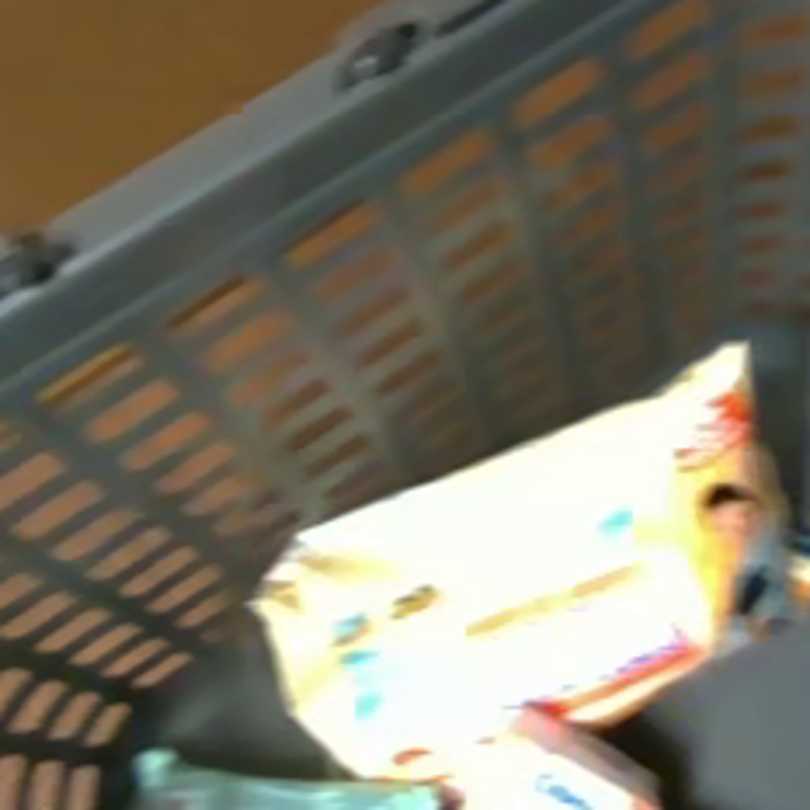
So how far away from us is the yellow snack bag at (523,589) in this picture in inches?
15.9 in.

Looking at the yellow snack bag at (523,589), how wide is it in inches?
3.9 in.

What is the longest dimension of the yellow snack bag at (523,589) in inches?
7.5 in.

